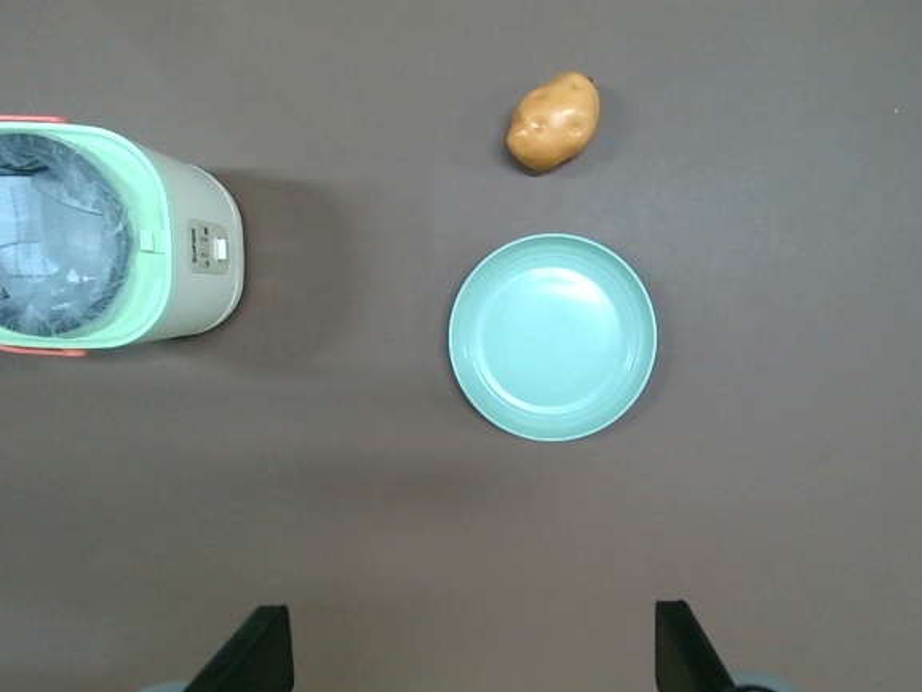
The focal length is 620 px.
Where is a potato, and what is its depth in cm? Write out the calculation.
Location: (555, 119)
Edges: (508, 149), (598, 97)
Span in pixels = √((598 - 508)² + (149 - 97)²) = 104 px
Actual span ≈ 9.0 cm
Distance = focal length · actual span / span in pixels = 620 · 9.0 / 104 = 53.7 cm
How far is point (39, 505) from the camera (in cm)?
64.6
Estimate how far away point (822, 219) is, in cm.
58.7
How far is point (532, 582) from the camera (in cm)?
64.7
